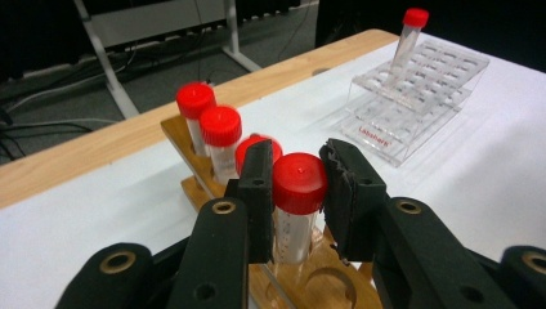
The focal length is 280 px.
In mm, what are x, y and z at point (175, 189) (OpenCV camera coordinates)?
(-96, 34, 275)

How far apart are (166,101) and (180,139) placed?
4.607 feet

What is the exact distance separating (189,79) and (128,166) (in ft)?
4.783

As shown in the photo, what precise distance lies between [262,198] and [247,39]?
217.0cm

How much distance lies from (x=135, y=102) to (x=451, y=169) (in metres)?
1.516

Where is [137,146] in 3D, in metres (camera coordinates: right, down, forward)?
(-0.170, -0.011, 0.349)

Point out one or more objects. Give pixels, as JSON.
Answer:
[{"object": "clear tube", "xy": [296, 225]}]

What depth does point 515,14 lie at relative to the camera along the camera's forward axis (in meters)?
0.821

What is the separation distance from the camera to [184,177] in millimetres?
287

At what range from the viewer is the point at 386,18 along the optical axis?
1.282 meters

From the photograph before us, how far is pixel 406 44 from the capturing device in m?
0.288

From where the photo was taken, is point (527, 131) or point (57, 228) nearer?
point (57, 228)

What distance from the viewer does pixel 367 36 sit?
0.600 meters

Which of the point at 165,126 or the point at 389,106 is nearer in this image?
the point at 165,126

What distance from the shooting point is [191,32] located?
6.790ft

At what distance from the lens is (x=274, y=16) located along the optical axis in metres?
2.411

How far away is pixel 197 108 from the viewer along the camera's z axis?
0.491ft
